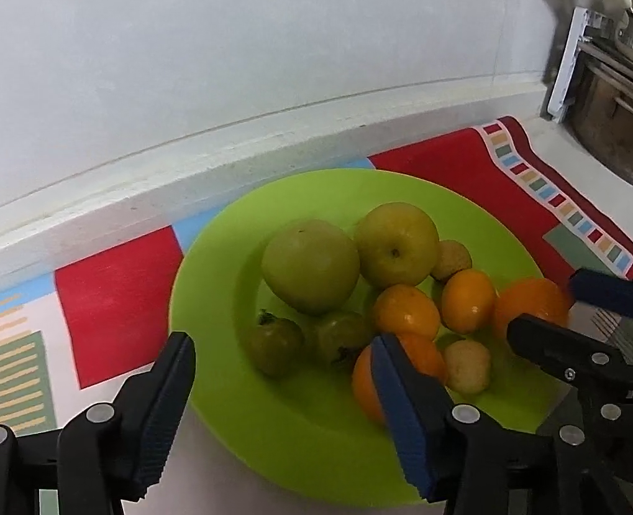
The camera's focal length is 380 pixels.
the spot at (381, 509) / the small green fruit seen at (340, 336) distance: 8.4 cm.
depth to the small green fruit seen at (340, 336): 17.2 cm.
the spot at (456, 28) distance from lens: 27.9 cm.
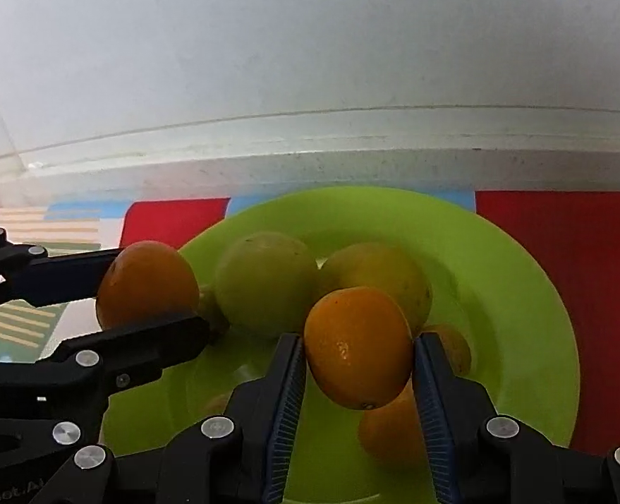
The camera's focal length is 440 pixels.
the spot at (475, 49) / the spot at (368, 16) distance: 6.1 cm.
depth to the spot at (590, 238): 20.2 cm.
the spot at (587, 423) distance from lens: 14.6 cm.
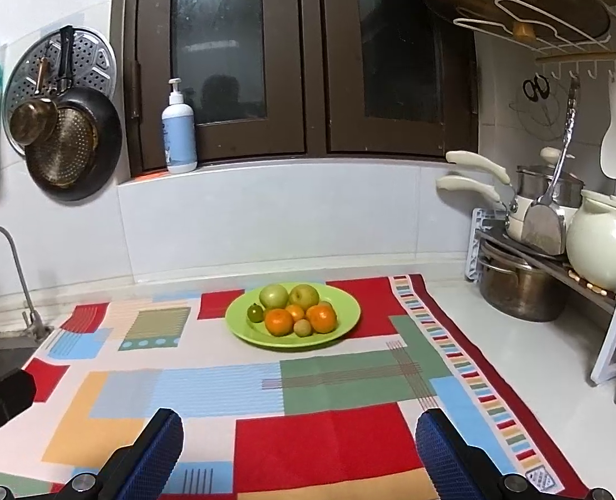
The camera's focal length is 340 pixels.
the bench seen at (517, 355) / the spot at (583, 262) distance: 17.6 cm.
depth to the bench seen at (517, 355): 43.6 cm.
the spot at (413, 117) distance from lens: 68.4 cm.
